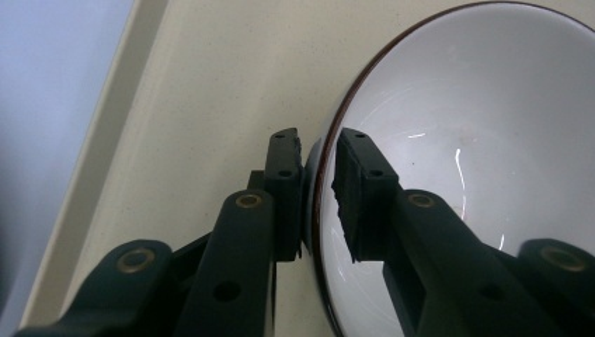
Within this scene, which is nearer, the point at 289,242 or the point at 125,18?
the point at 289,242

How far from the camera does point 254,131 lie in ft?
0.474

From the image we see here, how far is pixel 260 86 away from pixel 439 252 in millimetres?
113

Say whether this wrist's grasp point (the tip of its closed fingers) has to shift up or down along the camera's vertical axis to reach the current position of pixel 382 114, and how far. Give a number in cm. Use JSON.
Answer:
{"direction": "up", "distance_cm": 1.9}

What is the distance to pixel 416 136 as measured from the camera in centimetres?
13.6

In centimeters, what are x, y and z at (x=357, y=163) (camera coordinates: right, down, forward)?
(1.7, -0.1, 8.5)

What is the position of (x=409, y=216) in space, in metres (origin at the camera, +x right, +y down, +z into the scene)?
(0.025, 0.011, 0.068)

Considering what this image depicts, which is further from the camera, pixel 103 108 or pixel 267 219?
pixel 103 108

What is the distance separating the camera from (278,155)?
0.095m

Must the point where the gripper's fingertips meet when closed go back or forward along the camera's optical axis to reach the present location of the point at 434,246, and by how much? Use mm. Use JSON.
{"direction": "back", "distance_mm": 49}

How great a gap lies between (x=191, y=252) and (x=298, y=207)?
0.029 m

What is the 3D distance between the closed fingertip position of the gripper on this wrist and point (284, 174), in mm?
24

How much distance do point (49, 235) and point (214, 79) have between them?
0.343 feet

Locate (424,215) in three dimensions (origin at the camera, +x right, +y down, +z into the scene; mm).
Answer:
(29, 11, 68)

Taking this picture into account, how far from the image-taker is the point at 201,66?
0.143 m

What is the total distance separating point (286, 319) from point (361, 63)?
127mm

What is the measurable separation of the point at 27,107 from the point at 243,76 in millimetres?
101

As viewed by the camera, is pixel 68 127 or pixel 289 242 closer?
pixel 289 242

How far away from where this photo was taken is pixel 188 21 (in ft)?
0.470

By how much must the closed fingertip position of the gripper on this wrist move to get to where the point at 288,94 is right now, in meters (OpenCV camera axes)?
(-0.009, -0.031, 0.038)

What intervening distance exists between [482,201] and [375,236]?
0.090 meters

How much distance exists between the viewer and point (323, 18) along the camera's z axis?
14.8 centimetres

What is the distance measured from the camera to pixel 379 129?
0.134 metres

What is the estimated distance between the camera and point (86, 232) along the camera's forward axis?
136 mm

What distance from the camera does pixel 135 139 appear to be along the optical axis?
0.461 feet
